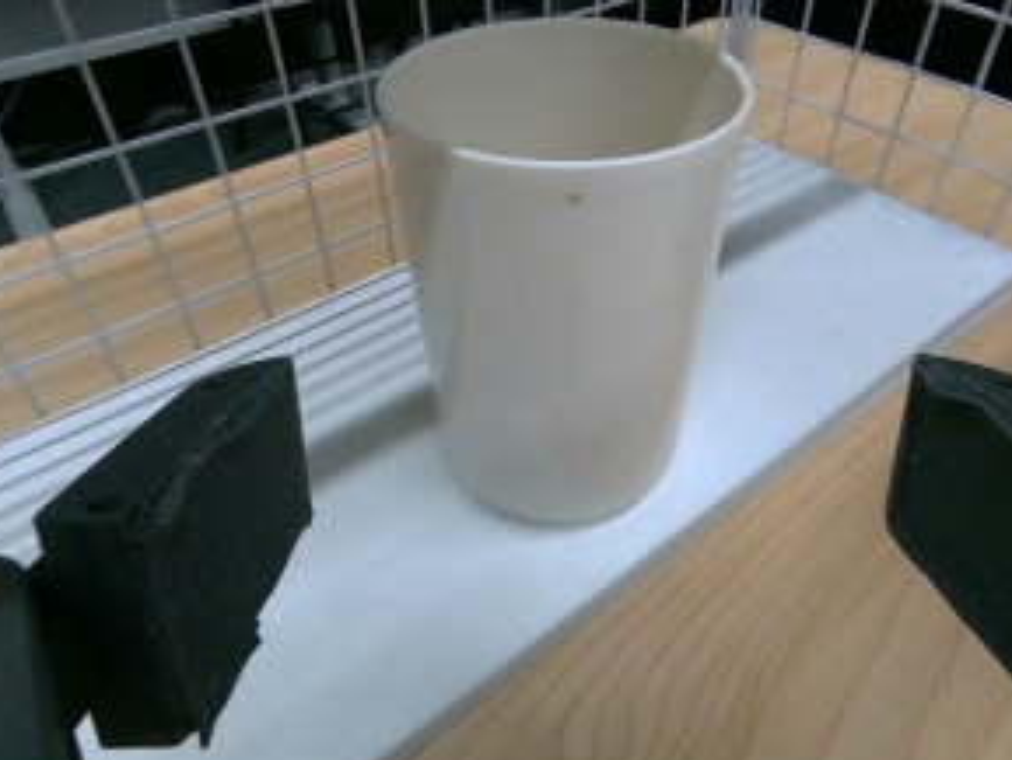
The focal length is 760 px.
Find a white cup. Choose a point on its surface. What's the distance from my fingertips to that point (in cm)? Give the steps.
Where the fingertips would meet: at (583, 387), depth ≈ 10.8 cm
White cup: at (562, 120), depth ≈ 19.1 cm
Forward = object depth − fingertip depth = 19.1 − 10.8 = 8.3 cm
Right of the fingertips ≈ -0.2 cm
Down from the fingertips ≈ -7.1 cm
Total distance = √(forward² + right² + down²) = √(8.3² + (-0.2)² + (-7.1)²) = 10.9 cm
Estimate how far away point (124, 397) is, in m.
0.237
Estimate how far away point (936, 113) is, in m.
0.428
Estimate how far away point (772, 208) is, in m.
0.325
